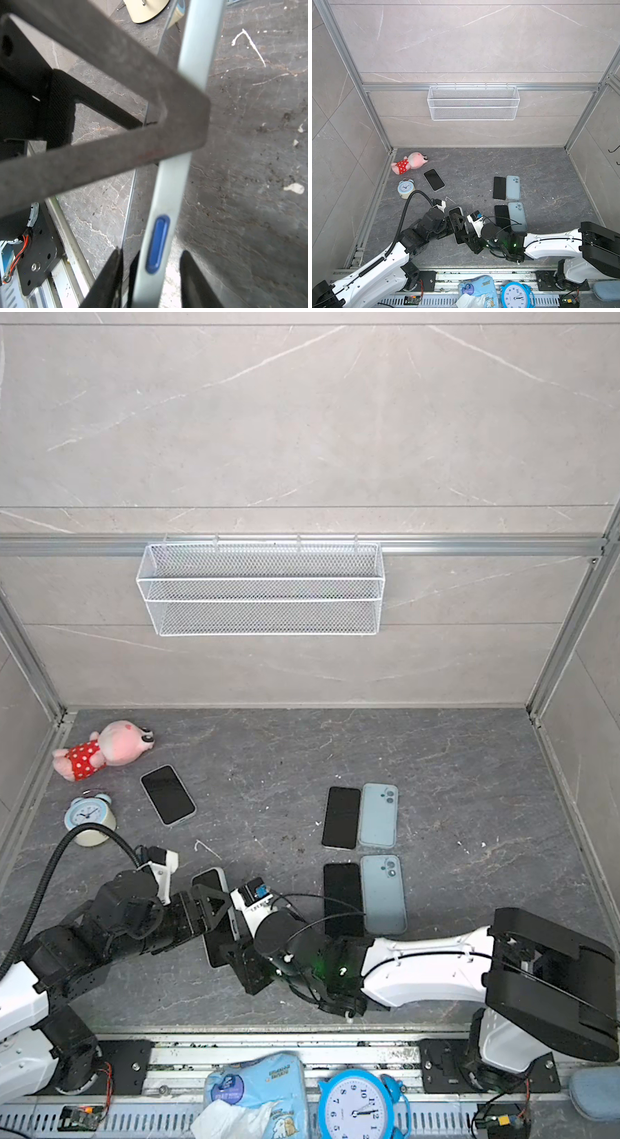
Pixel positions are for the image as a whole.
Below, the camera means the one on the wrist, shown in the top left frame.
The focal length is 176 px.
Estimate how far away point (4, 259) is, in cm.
27.0
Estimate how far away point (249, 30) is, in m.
0.22
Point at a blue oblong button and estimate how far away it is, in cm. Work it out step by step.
Pixel: (157, 239)
Edges: (150, 273), (164, 214)
Apparent size = √((164 - 150)² + (273 - 214)²) = 61 px
True size ≈ 2.1 cm
Depth = focal length × true size / apparent size = 176 × 2.1 / 61 = 6.1 cm
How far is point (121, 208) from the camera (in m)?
0.21
